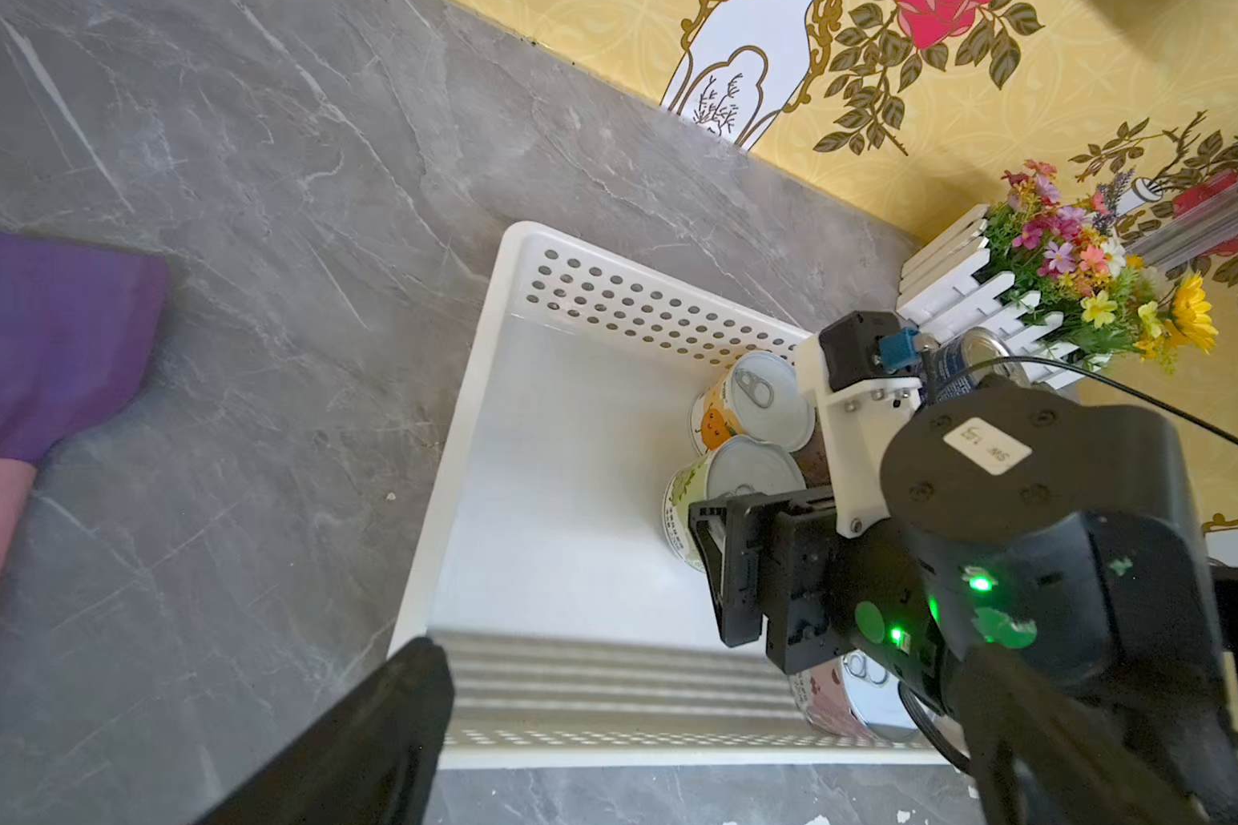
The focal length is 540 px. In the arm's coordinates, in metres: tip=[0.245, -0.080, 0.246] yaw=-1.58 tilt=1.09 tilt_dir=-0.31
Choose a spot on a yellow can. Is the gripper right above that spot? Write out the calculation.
Yellow can: pixel (754, 399)
Spot straight below the gripper: (465, 696)
Offset right in the image ~ 0.152 m
Offset up in the image ~ 0.173 m
Image right, in the arm's axes = (cos(yaw), sin(yaw)) = (cos(-1.58), sin(-1.58)) = (-0.009, -1.000)
Image up, in the arm's axes = (-sin(yaw), cos(yaw)) = (1.000, -0.009)
Move = offset right * image right + offset up * image up = 0.152 * (-0.009, -1.000) + 0.173 * (1.000, -0.009) = (0.172, -0.154) m
New position = tip + move = (0.245, -0.080) + (0.172, -0.154) = (0.417, -0.234) m
Distance to move = sqrt(0.172**2 + (-0.154)**2) = 0.231 m
Lined up (within 0.02 m)? 0.231 >= 0.02, so no
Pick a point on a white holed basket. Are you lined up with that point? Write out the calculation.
White holed basket: pixel (453, 482)
Spot straight below the gripper: (465, 696)
Offset right in the image ~ -0.034 m
Offset up in the image ~ 0.078 m
Image right, in the arm's axes = (cos(yaw), sin(yaw)) = (cos(-1.58), sin(-1.58)) = (-0.009, -1.000)
Image up, in the arm's axes = (-sin(yaw), cos(yaw)) = (1.000, -0.009)
Move = offset right * image right + offset up * image up = -0.034 * (-0.009, -1.000) + 0.078 * (1.000, -0.009) = (0.078, 0.033) m
New position = tip + move = (0.245, -0.080) + (0.078, 0.033) = (0.323, -0.047) m
Distance to move = sqrt(0.078**2 + 0.033**2) = 0.085 m
Lined up (within 0.02 m)? 0.085 >= 0.02, so no
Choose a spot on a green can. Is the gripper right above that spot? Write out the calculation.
Green can: pixel (720, 474)
Spot straight below the gripper: (465, 696)
Offset right in the image ~ 0.120 m
Offset up in the image ~ 0.113 m
Image right, in the arm's axes = (cos(yaw), sin(yaw)) = (cos(-1.58), sin(-1.58)) = (-0.009, -1.000)
Image up, in the arm's axes = (-sin(yaw), cos(yaw)) = (1.000, -0.009)
Move = offset right * image right + offset up * image up = 0.120 * (-0.009, -1.000) + 0.113 * (1.000, -0.009) = (0.112, -0.121) m
New position = tip + move = (0.245, -0.080) + (0.112, -0.121) = (0.357, -0.201) m
Distance to move = sqrt(0.112**2 + (-0.121)**2) = 0.165 m
Lined up (within 0.02 m)? 0.165 >= 0.02, so no
